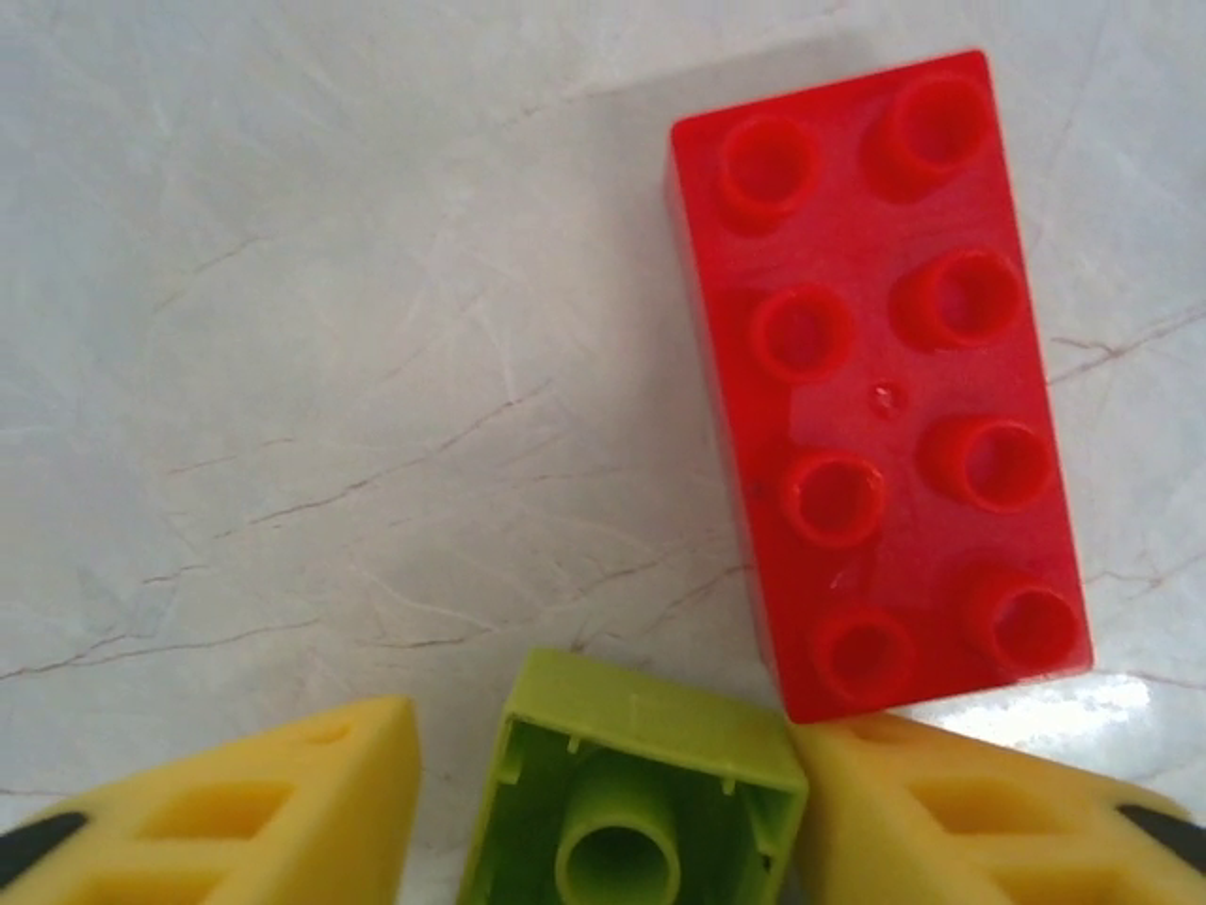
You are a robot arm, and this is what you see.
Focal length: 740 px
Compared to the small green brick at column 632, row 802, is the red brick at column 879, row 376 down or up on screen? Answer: Up.
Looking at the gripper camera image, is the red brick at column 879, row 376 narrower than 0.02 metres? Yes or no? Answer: No.
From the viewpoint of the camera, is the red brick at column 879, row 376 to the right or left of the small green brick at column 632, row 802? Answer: Right.
